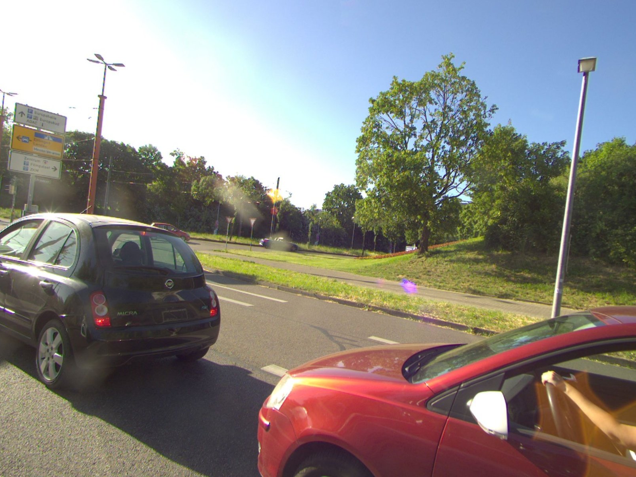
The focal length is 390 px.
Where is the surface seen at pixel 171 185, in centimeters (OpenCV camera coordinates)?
(-2714, -931, 7335)

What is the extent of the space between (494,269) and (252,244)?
33323mm

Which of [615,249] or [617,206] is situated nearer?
[615,249]

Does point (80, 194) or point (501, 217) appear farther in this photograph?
point (80, 194)

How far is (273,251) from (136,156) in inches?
1661

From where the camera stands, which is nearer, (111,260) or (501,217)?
(111,260)

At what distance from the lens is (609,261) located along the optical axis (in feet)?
56.9

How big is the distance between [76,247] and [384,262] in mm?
22444

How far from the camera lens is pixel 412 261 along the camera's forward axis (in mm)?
23783

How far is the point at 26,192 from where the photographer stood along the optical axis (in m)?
61.6

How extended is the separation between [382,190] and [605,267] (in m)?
10.6

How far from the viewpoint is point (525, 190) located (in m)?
19.9

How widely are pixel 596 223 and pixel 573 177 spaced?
459 inches

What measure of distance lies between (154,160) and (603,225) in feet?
237

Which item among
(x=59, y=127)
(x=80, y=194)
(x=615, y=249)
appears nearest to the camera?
(x=615, y=249)

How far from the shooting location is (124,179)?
211 ft

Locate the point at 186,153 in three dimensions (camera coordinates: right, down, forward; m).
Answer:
(-25.56, -15.83, 77.25)

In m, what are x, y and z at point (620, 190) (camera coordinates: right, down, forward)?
(15.17, -2.33, 19.47)

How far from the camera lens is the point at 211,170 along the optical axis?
76442 mm

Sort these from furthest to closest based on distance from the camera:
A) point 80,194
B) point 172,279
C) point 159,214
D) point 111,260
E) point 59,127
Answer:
point 159,214
point 80,194
point 59,127
point 172,279
point 111,260

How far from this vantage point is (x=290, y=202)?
62.6 meters

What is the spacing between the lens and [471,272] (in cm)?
1928

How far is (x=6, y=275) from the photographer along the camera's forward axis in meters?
3.99
